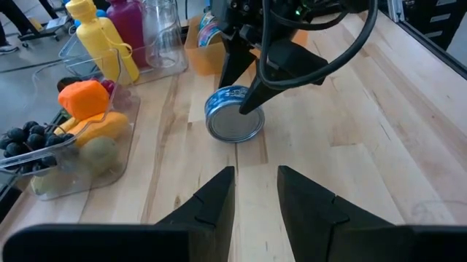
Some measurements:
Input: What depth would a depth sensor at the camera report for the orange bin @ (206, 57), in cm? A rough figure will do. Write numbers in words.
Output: forty-eight centimetres
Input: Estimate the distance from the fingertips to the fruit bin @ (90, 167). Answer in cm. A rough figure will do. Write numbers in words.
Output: thirty-two centimetres
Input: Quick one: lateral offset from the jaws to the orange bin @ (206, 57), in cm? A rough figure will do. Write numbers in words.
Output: left by seven centimetres
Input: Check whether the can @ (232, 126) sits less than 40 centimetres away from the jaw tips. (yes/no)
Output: yes
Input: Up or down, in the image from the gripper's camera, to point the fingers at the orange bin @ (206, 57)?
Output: up
